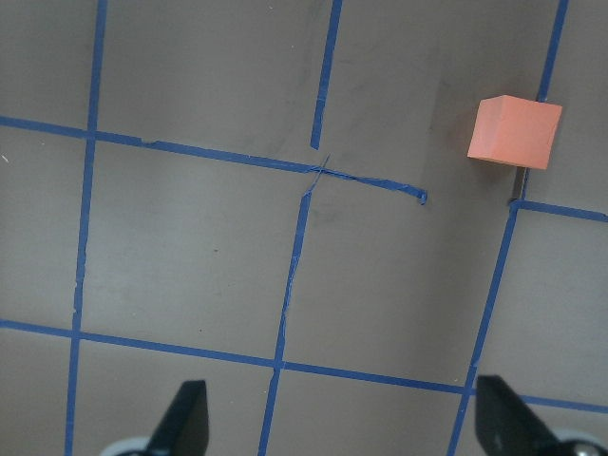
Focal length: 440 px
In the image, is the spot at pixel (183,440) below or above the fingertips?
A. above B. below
B.
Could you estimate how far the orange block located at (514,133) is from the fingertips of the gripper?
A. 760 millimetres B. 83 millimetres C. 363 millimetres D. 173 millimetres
C.
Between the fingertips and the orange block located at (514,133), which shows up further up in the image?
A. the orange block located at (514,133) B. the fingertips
A.
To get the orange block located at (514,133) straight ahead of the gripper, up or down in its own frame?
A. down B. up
B.
